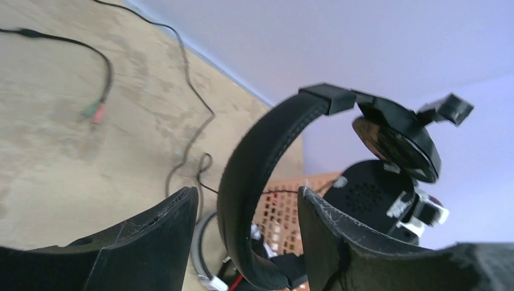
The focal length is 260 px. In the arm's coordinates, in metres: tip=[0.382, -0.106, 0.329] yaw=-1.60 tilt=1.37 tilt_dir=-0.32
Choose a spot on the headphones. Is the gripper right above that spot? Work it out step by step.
Headphones: pixel (390, 128)
Where the gripper would land: (247, 191)
Offset right in the picture ≈ 0.077 m
Offset up in the picture ≈ 0.051 m
Picture right, in the arm's axes = (cos(yaw), sin(yaw)) = (cos(-1.60), sin(-1.60)) = (-0.029, -1.000)
Picture up, in the arm's axes = (-sin(yaw), cos(yaw)) = (1.000, -0.029)
Move = offset right × picture right + offset up × picture up = 0.077 × (-0.029, -1.000) + 0.051 × (1.000, -0.029) = (0.049, -0.078) m
New position = tip + move = (0.382, -0.106) + (0.049, -0.078) = (0.431, -0.184) m
Distance to move = √(0.049² + (-0.078)²) = 0.092 m
Lined up (within 0.02 m)? 0.092 ≥ 0.02, so no
